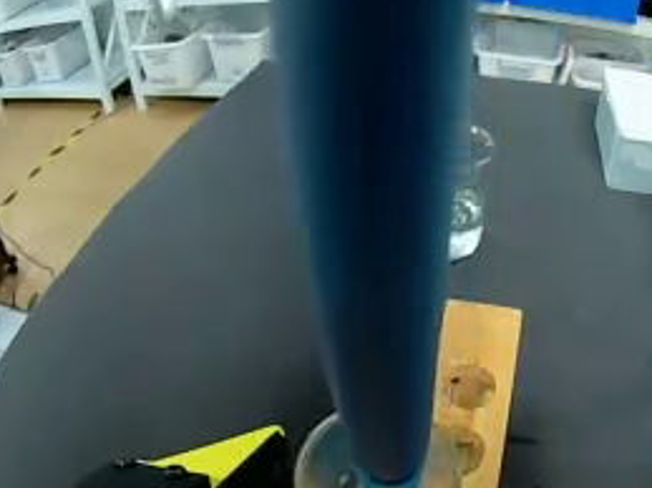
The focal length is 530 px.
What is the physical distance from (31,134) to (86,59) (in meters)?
0.57

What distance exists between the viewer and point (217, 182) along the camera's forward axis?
0.49m

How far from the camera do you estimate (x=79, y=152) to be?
2.26 meters

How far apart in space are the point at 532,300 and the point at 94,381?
12.14 inches

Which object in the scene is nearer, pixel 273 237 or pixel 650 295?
pixel 650 295

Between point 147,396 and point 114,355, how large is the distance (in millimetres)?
47

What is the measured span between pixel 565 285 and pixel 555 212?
0.277ft

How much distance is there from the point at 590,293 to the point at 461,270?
93 mm

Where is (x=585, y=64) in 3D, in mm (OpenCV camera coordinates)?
(922, -682, 1712)

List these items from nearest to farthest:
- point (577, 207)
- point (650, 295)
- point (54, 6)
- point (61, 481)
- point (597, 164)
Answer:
point (61, 481) → point (650, 295) → point (577, 207) → point (597, 164) → point (54, 6)

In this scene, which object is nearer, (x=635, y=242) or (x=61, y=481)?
(x=61, y=481)

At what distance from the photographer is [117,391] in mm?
329

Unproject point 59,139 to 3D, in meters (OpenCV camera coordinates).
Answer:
(-1.377, -0.502, 2.405)

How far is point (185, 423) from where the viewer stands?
1.000 ft

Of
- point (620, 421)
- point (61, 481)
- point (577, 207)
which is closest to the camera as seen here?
point (620, 421)

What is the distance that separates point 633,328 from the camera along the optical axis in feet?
1.00

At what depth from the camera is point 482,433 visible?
0.19 m

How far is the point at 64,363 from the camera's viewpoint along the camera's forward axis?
13.84 inches

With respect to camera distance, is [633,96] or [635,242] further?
[633,96]

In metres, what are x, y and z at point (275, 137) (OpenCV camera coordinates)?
(-0.055, -0.108, 0.541)

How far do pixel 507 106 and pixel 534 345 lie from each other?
0.32m

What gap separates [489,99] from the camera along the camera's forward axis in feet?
1.83

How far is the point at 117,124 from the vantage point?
2391 millimetres
